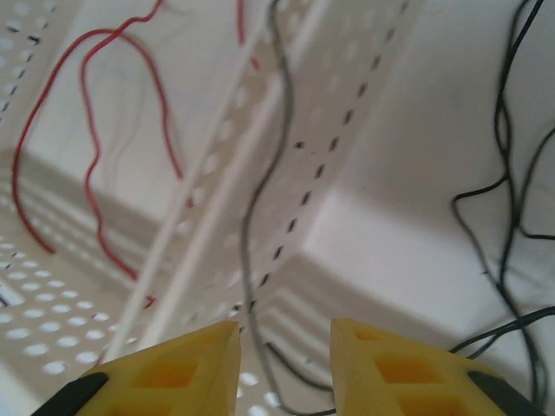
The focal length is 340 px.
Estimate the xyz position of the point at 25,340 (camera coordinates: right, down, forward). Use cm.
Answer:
(-12.0, 6.1, 16.1)

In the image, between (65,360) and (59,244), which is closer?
(65,360)

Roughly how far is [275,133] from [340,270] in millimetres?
87

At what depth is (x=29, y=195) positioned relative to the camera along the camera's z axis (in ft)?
0.892

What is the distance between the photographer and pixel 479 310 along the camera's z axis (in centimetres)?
15.0

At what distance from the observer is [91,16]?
0.283 metres

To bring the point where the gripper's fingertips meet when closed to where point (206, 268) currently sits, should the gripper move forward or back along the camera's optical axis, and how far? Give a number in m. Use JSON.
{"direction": "forward", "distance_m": 0.027}

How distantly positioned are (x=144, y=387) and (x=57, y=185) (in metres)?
0.254

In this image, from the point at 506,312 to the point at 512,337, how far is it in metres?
0.010

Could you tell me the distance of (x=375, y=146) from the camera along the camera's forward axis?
0.178 meters

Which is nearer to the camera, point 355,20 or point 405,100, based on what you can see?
point 355,20

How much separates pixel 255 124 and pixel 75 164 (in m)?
0.206

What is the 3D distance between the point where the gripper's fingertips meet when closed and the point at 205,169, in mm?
61

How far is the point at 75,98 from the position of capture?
0.893ft

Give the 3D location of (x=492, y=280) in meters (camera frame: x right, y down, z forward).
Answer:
(0.096, 0.030, 0.150)

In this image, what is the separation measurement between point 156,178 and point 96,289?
8.2 cm

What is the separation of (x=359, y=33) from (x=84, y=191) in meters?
0.215

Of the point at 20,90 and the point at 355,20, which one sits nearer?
the point at 355,20

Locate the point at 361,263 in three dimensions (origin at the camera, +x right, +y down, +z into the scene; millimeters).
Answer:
(42, 26, 172)

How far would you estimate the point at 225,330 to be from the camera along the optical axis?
0.082 metres

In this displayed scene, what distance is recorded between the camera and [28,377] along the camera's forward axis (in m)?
0.141

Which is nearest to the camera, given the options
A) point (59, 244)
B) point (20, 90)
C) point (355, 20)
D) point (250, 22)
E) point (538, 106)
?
point (355, 20)

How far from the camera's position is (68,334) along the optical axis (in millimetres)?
173

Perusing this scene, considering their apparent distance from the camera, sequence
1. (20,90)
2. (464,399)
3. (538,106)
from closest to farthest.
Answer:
(464,399)
(538,106)
(20,90)

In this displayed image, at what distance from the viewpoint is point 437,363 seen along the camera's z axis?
0.066 m

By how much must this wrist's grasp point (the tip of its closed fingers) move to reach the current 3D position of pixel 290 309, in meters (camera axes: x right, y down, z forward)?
(0.005, 0.017, 0.086)

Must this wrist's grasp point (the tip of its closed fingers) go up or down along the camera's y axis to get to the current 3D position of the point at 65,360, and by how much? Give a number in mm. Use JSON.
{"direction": "down", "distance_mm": 34}
